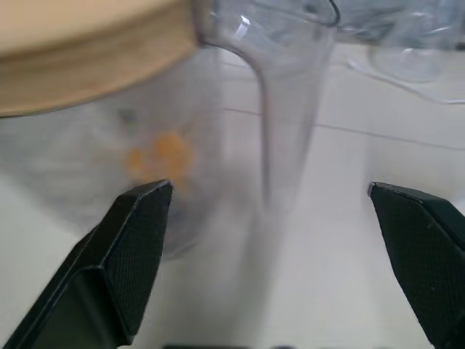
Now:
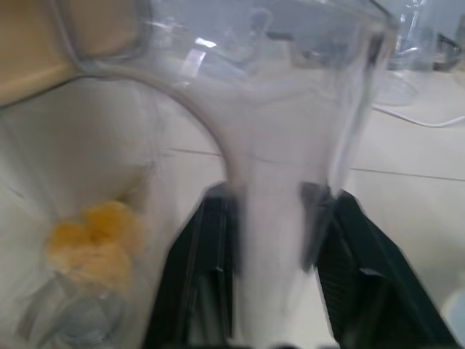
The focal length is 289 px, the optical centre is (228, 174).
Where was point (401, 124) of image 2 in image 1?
[417, 99]
